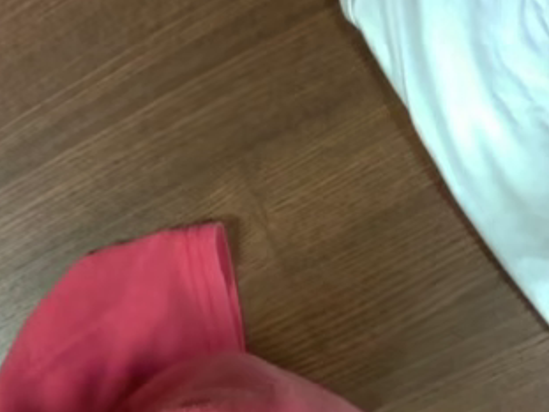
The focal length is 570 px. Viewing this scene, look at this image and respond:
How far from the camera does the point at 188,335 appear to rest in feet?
0.854

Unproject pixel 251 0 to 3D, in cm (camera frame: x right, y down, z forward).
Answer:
(-1.0, -9.2, 26.5)

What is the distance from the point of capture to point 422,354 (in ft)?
0.847

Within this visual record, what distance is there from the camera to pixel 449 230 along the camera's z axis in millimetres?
258

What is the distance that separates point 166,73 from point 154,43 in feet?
0.049

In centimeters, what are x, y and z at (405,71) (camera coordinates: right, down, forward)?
(5.7, -5.8, 25.5)

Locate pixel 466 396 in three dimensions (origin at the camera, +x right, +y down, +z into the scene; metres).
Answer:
(0.088, 0.087, 0.257)

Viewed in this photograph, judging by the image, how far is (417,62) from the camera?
0.834ft

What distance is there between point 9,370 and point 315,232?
0.161 meters

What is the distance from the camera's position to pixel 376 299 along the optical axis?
260mm

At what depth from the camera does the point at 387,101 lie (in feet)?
0.856

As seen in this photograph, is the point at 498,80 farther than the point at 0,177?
No

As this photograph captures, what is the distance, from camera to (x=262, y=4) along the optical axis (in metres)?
0.265

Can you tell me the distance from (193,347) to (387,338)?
8.9 centimetres

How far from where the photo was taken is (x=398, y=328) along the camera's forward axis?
0.850ft

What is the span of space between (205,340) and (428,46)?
0.162 metres

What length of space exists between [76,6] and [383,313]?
0.201 metres

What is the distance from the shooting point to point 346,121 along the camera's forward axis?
0.262 meters

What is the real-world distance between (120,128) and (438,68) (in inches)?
5.70
